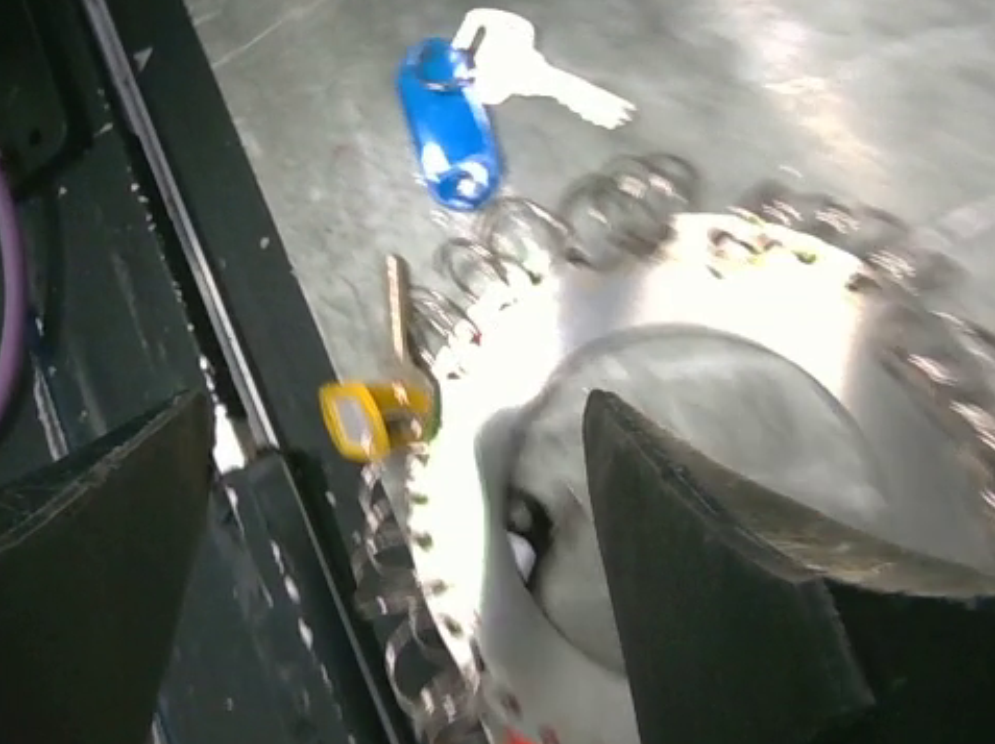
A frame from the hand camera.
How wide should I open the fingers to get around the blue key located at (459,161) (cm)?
Roughly 2.2cm.

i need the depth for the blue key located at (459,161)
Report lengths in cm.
Roughly 22.3cm.

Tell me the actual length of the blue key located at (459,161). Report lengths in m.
Roughly 0.050m.

